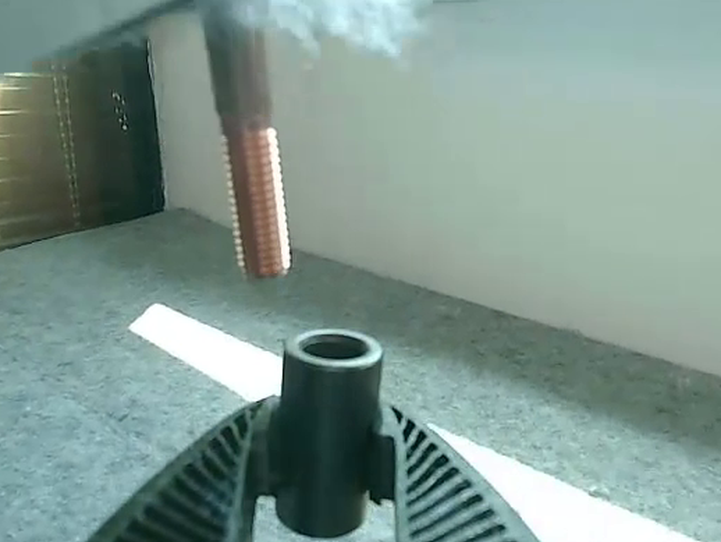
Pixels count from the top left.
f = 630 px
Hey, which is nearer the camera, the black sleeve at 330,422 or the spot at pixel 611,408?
black sleeve at 330,422
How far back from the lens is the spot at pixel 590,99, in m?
0.440
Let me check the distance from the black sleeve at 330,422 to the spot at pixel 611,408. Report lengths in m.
0.342
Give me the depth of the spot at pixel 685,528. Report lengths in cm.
30.7
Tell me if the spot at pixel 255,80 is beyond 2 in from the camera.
yes
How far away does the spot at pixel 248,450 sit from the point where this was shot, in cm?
10.8
